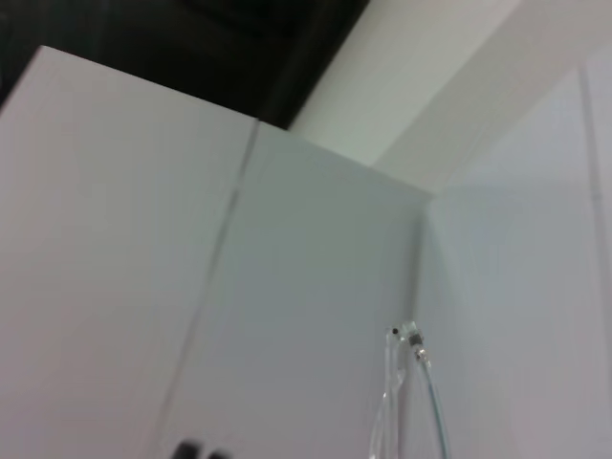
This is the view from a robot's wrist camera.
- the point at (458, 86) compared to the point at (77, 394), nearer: The point at (77, 394).
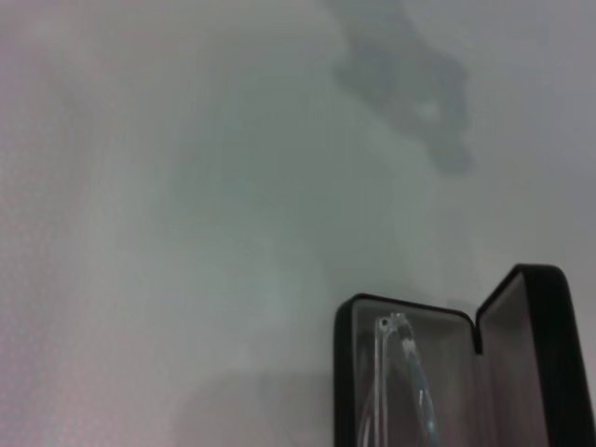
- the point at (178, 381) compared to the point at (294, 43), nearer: The point at (178, 381).
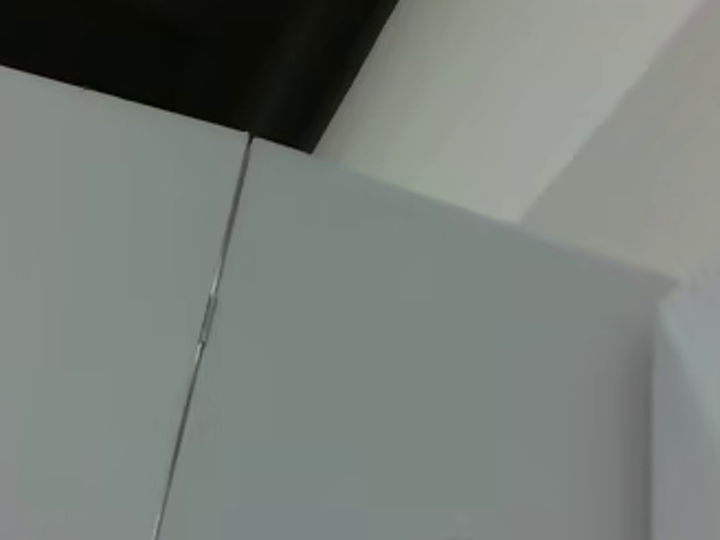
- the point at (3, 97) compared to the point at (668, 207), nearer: The point at (3, 97).
